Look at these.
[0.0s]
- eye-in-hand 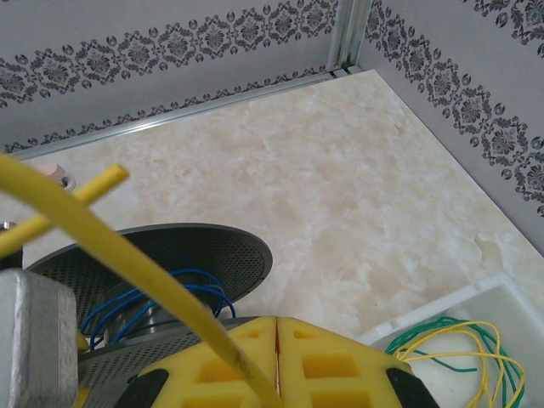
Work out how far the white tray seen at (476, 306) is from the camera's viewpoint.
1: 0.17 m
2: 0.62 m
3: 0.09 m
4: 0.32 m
4
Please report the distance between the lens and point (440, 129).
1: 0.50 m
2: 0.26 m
1
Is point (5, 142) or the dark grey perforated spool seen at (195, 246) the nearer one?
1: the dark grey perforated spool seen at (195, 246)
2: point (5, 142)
1
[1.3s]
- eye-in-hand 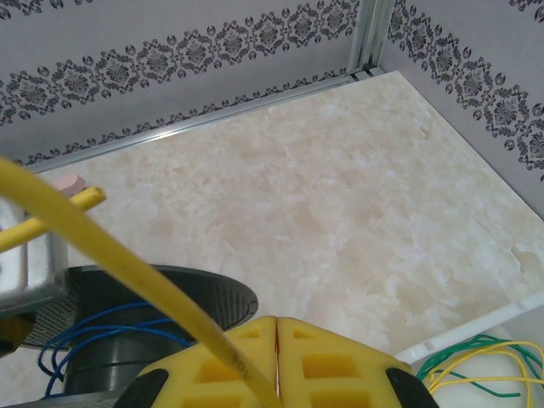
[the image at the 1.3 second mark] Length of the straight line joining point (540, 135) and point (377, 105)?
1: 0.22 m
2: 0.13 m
1
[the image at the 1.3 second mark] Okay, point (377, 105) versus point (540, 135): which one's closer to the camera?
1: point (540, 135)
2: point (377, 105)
1
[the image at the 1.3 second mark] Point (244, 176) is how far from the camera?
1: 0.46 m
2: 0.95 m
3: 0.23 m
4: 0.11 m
1
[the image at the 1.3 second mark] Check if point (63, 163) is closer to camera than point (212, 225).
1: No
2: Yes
1
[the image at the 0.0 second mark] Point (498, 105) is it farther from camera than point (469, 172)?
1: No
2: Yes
1
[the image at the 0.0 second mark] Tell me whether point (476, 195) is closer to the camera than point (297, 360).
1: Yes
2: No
2
